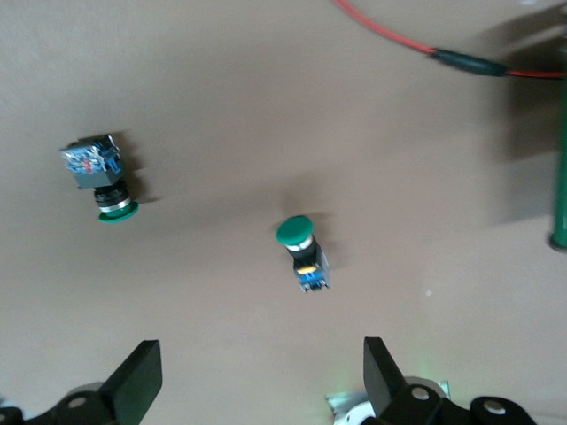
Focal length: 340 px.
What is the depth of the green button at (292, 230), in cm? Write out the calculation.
Physical span ≈ 3.6 cm
Opposite edges: (277, 230), (313, 230)
Span in the image = 313 - 277 = 36 px
Depth = focal length · physical span / span in the image = 340 · 3.6 / 36 = 34.0 cm
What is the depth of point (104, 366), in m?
0.543
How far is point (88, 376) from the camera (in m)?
0.566
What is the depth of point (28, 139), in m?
0.319
